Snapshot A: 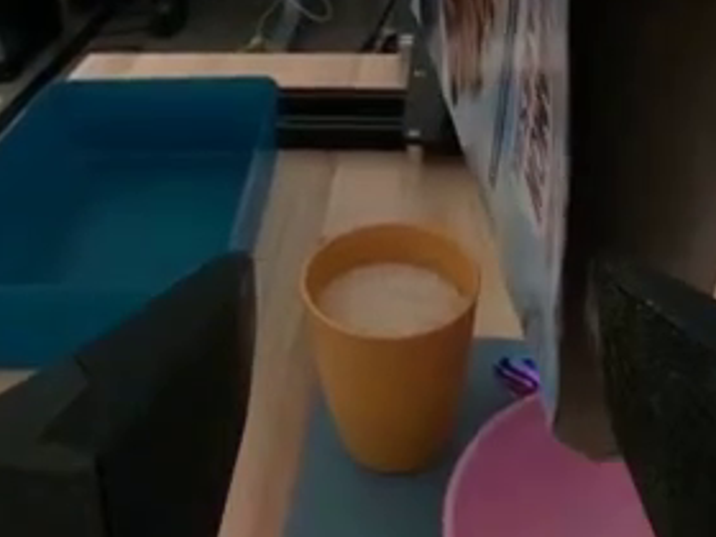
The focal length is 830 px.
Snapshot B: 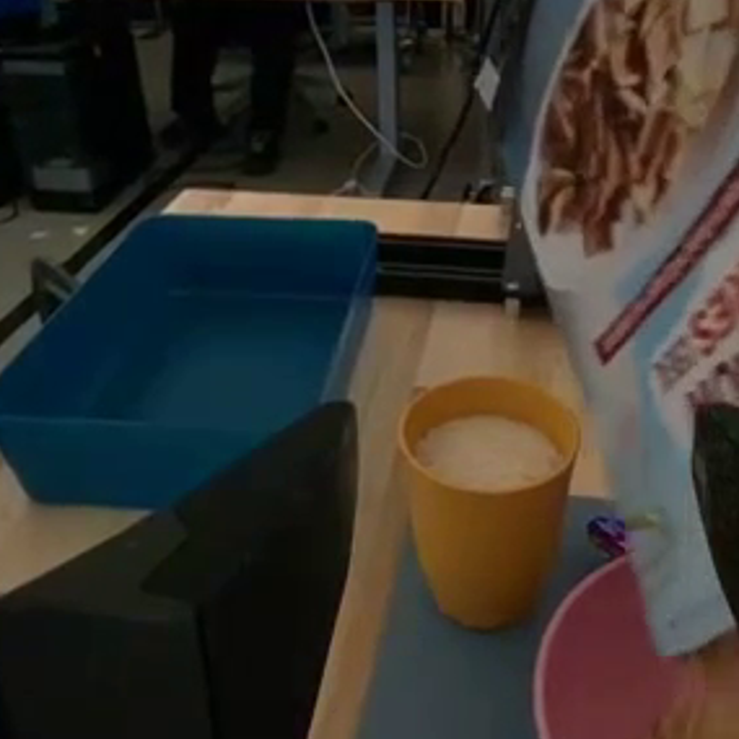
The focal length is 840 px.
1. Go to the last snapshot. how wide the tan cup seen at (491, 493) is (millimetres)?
approx. 66 mm
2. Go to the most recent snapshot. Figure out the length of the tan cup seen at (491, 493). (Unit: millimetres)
approx. 116 mm
